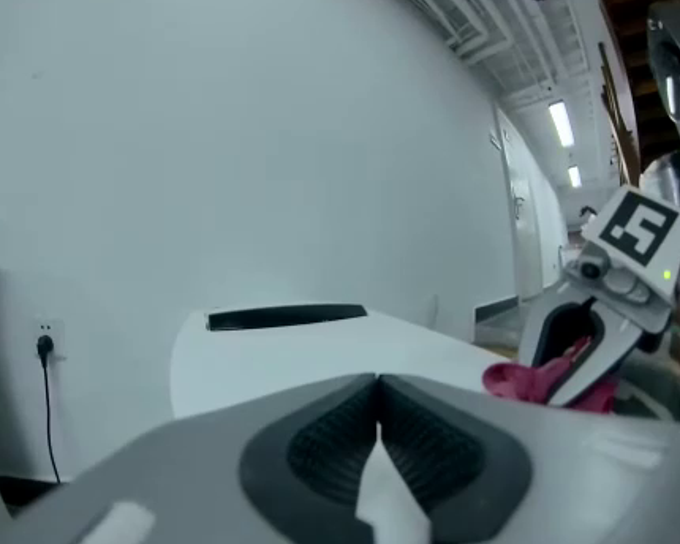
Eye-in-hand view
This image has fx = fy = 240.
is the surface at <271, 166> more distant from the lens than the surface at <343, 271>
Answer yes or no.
no
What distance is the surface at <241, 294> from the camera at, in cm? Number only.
60.5
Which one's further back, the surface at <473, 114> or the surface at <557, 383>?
surface at <473, 114>
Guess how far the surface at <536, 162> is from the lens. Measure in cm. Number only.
282.5
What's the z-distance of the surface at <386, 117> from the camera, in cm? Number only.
94.6
